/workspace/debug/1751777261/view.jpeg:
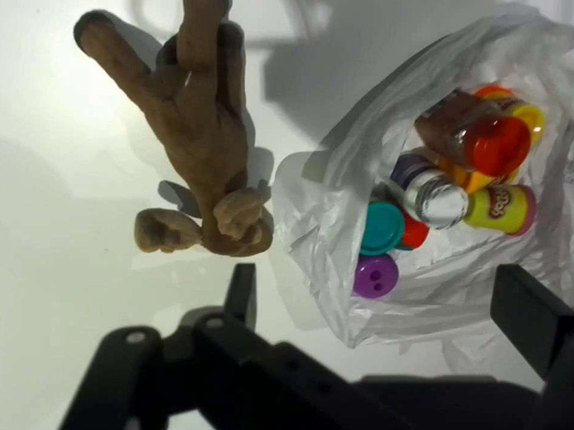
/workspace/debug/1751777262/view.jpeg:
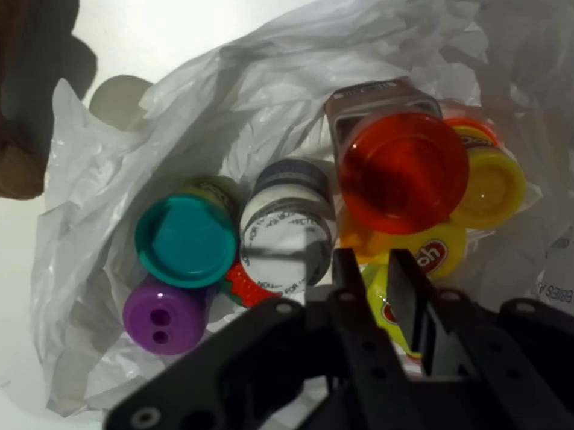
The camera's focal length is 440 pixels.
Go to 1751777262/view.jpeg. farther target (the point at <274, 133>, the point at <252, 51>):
the point at <274, 133>
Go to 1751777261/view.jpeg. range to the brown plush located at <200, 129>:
298mm
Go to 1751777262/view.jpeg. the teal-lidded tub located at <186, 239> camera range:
225mm
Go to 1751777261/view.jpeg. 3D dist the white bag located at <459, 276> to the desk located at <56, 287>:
403mm
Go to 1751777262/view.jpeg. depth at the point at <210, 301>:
253mm
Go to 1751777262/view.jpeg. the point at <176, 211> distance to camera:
219mm
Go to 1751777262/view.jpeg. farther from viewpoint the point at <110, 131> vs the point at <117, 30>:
the point at <117, 30>
